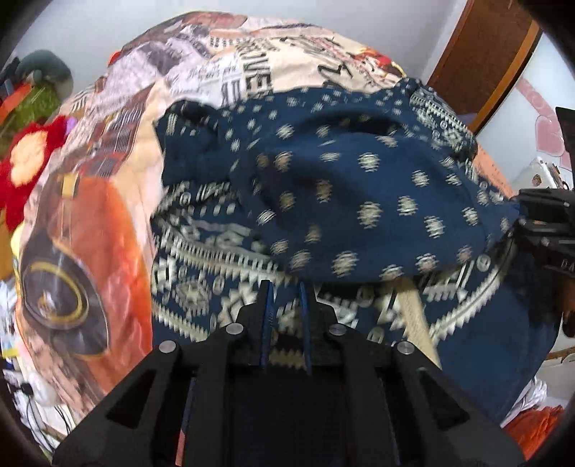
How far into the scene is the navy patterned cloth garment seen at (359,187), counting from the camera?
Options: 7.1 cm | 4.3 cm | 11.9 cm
11.9 cm
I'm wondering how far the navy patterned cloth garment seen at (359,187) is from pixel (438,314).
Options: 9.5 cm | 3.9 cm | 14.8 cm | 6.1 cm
9.5 cm
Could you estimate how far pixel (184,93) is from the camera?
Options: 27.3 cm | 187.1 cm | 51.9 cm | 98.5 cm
27.3 cm
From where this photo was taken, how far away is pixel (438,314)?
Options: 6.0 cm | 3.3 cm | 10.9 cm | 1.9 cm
10.9 cm
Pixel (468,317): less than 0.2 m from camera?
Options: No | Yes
Yes
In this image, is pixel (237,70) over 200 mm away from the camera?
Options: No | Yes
Yes
